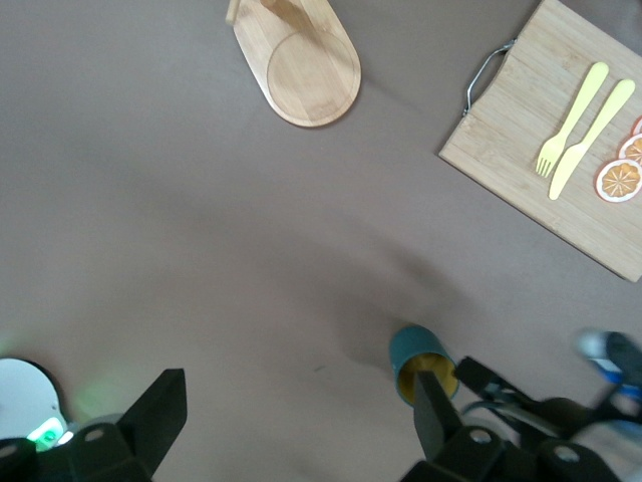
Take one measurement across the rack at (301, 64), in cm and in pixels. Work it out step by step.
Real size: about 13.7 cm
Opposite edges: (254, 76), (345, 31)
Size in pixels = sqrt((345 - 254)^2 + (76 - 31)^2) = 102 px
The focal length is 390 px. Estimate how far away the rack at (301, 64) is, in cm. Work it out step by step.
Distance = focal length * real size / size in pixels = 390 * 13.7 / 102 = 52.4 cm
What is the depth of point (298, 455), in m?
0.619
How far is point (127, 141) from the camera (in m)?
0.564
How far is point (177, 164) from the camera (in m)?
0.565
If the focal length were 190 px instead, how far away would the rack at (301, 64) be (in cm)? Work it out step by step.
Distance = focal length * real size / size in pixels = 190 * 13.7 / 102 = 25.5 cm
